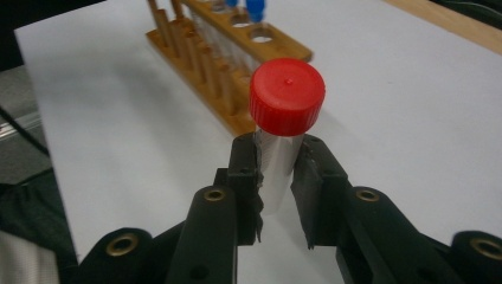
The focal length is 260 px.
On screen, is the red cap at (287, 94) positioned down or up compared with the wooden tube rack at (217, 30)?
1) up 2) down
2
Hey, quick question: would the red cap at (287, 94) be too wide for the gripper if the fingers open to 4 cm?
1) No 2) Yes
1
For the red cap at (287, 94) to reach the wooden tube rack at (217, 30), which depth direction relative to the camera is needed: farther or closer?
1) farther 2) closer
1
